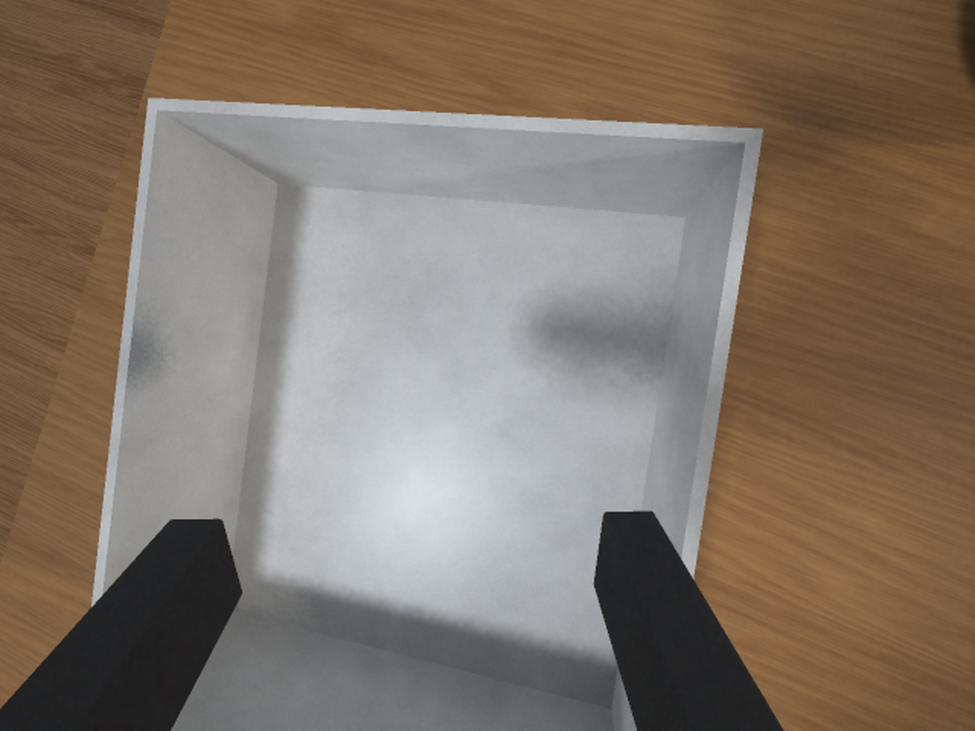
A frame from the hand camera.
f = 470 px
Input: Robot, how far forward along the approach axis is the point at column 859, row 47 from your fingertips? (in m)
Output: 0.171 m forward.
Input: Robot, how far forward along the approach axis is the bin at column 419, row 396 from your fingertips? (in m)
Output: 0.147 m forward.
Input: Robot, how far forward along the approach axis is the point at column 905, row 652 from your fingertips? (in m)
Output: 0.063 m forward.
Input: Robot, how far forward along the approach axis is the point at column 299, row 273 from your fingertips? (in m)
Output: 0.186 m forward.
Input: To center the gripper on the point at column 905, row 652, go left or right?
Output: Should be right.
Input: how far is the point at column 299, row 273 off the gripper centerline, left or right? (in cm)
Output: About 8.1 cm to the left, I think.
